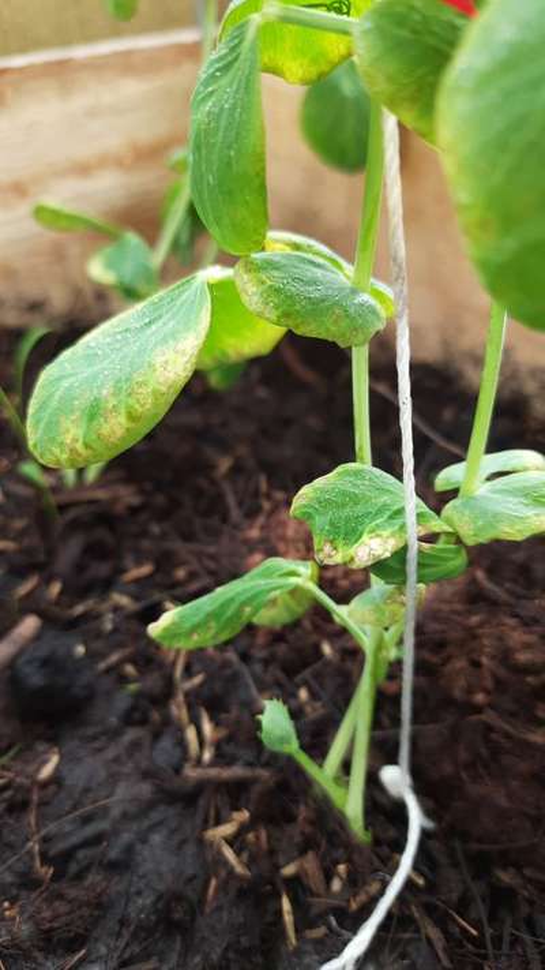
Tell me if the leaf with yellow spots at 119,378 would slide into a 3.7 cm opening without touching the sides.
1) Yes 2) No

1) Yes

how long is the leaf underside at 229,143 actually, not in the image
1) 2.4 cm 2) 3.5 cm 3) 5.2 cm 4) 1.6 cm

2) 3.5 cm

Tell me how long the leaf with yellow spots at 119,378 is, end to end.
1) 4.2 cm 2) 2.1 cm

1) 4.2 cm

